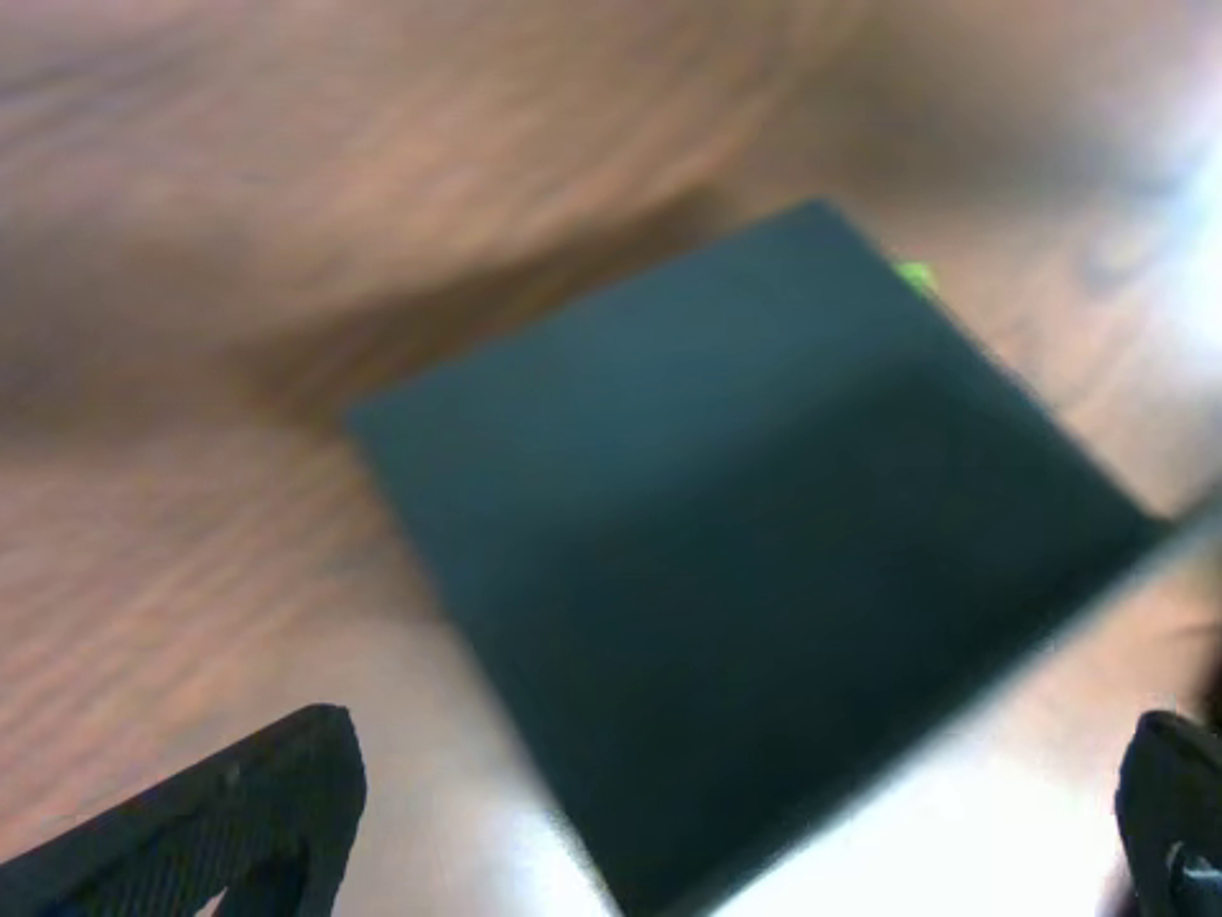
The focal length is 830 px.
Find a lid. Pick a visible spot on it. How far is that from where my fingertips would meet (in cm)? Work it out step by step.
Where the fingertips would meet: pixel (725, 752), depth: about 9.5 cm
Lid: pixel (729, 520), depth: about 26.8 cm
Ahead = object depth - fingertip depth = 26.8 - 9.5 = 17.3 cm
Right of the fingertips: about 0.0 cm
Down from the fingertips: about -1.4 cm
Total distance = sqrt(ahead^2 + right^2 + down^2) = sqrt(17.3^2 + 0.0^2 + (-1.4)^2) = 17.4 cm
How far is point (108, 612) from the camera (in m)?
0.30
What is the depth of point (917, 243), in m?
0.45
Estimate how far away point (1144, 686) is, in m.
0.43
